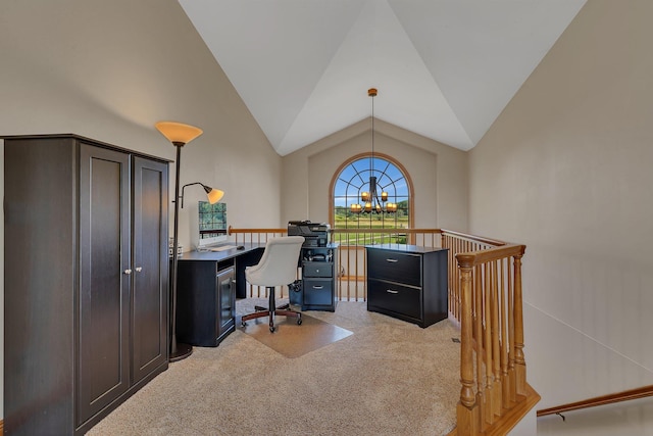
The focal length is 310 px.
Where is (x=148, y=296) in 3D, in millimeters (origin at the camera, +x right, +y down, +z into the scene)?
(-1234, 544, 2117)

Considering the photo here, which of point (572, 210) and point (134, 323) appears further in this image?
point (572, 210)

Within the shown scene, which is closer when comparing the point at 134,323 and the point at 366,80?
the point at 134,323

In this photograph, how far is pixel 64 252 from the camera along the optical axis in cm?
156

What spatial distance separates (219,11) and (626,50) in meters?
3.52

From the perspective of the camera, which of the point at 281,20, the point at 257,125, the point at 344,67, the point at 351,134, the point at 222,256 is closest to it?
the point at 222,256

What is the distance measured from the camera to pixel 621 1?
2.09m

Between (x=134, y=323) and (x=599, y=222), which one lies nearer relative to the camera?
(x=134, y=323)

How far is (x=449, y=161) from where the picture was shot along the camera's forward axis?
6.59 meters

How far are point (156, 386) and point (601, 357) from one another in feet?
10.4

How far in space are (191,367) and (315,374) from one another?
95 centimetres

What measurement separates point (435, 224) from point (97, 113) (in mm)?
6183

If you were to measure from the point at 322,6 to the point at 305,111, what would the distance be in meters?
2.00

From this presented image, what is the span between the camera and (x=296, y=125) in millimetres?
5543

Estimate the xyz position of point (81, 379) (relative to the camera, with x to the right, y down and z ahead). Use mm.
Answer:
(-1275, 838, 1588)

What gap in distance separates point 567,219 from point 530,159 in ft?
3.49

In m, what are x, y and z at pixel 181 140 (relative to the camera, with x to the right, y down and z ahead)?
(-1.23, -0.65, 2.58)

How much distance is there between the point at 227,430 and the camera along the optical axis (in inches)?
64.6

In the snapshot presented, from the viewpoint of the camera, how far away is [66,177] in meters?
1.55

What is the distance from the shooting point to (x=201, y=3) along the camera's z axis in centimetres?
314

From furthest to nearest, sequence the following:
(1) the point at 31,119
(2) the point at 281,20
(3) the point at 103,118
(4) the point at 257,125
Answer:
(4) the point at 257,125 > (2) the point at 281,20 > (3) the point at 103,118 > (1) the point at 31,119

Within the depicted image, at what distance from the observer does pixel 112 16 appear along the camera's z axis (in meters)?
2.33

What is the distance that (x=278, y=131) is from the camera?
5.59m
